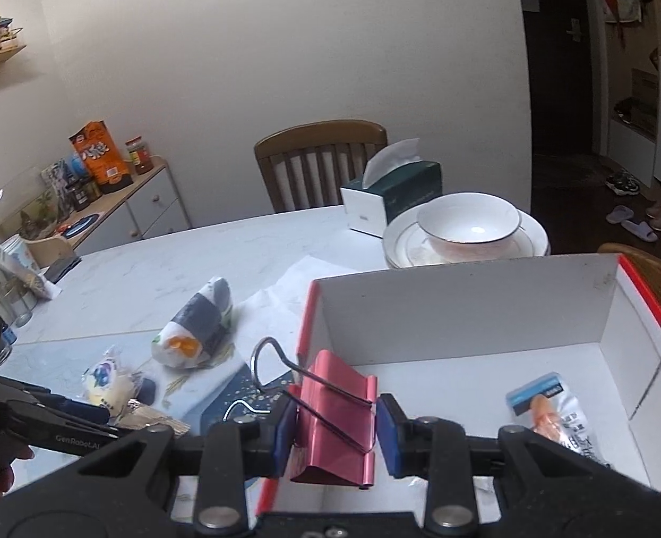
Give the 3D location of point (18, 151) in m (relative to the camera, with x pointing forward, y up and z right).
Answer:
(0.984, 0.429, -1.044)

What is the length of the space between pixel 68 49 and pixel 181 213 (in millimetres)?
855

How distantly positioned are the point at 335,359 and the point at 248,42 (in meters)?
1.272

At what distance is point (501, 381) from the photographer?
0.330m

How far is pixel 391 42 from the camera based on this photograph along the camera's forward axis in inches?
42.67

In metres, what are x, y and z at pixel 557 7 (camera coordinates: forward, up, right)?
(2.016, 1.922, 1.575)

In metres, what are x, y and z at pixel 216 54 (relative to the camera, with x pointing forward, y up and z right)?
(1.143, 0.721, -0.375)

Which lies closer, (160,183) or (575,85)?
(160,183)

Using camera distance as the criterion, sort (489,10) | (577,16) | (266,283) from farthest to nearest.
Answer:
(577,16) → (489,10) → (266,283)

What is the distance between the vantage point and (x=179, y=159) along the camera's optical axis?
4.469 ft

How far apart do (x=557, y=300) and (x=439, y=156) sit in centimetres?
105.7

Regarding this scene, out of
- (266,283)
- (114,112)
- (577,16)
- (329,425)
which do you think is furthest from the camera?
(577,16)

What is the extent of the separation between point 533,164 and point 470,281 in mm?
2725

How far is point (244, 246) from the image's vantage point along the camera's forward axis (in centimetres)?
66.4

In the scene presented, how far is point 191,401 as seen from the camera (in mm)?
393

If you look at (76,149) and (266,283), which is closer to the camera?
(266,283)

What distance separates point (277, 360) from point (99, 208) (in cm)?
99.4

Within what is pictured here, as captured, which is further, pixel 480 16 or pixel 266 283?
pixel 480 16

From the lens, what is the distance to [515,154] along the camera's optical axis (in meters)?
1.233

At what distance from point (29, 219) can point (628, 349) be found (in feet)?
4.508

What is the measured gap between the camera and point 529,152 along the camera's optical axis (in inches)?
47.92

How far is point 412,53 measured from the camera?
1.099 meters

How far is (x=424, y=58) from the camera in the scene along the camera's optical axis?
1.101m
